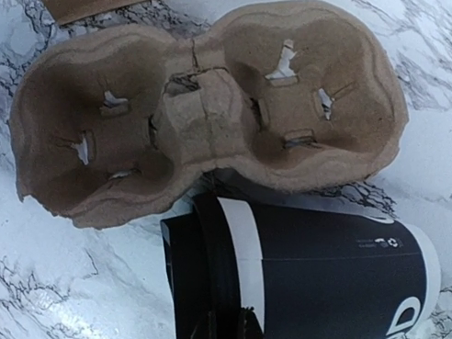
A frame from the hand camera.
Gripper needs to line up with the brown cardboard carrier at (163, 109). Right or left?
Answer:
left
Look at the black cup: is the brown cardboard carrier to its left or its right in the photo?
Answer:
left
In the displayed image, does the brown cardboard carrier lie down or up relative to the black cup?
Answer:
up
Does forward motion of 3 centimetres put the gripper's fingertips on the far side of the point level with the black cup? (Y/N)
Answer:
Y
